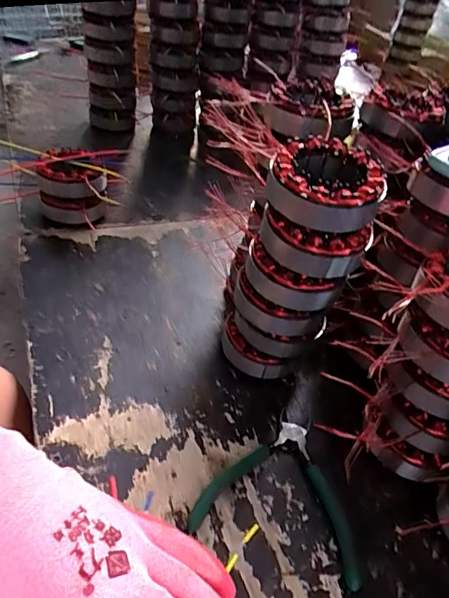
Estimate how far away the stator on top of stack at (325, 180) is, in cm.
35.7
